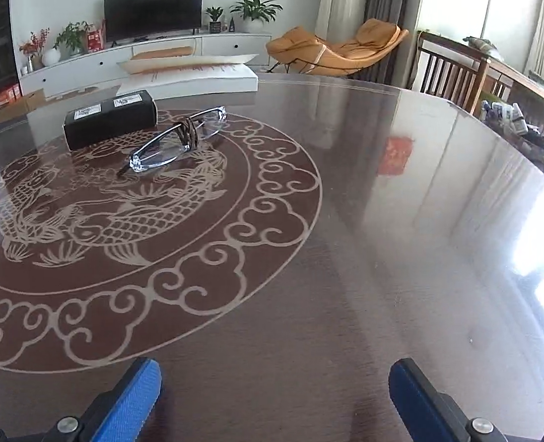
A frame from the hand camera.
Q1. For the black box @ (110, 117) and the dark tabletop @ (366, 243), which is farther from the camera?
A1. black box

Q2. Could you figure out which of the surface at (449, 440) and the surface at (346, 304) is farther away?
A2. surface at (346, 304)

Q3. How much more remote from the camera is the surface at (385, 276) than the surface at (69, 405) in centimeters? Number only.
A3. 7.5

